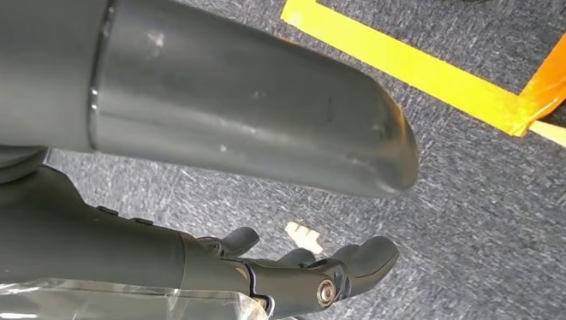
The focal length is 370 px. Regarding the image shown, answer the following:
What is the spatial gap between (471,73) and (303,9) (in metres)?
0.319

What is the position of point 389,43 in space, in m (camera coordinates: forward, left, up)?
(0.624, -0.182, 0.200)

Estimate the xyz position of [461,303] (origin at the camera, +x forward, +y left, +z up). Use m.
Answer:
(0.626, -0.312, -0.250)

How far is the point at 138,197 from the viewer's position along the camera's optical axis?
977 millimetres

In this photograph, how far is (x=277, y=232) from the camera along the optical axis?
2.588 feet

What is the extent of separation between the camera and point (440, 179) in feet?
2.021

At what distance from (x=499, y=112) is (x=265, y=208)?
477 millimetres

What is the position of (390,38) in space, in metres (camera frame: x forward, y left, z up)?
(0.622, -0.183, 0.207)

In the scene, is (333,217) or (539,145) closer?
(539,145)

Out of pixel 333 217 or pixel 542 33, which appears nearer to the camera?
pixel 542 33

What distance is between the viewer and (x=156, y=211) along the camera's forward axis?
37.55 inches

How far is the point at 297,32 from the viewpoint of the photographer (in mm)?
700

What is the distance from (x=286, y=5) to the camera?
2.309ft

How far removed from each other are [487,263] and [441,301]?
10.8 centimetres

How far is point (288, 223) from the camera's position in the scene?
771 millimetres

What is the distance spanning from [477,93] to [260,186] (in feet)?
1.468

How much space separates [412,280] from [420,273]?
0.070 ft

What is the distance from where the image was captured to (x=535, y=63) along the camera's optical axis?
20.81 inches

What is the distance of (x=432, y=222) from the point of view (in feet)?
2.074

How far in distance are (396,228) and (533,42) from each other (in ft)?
1.203
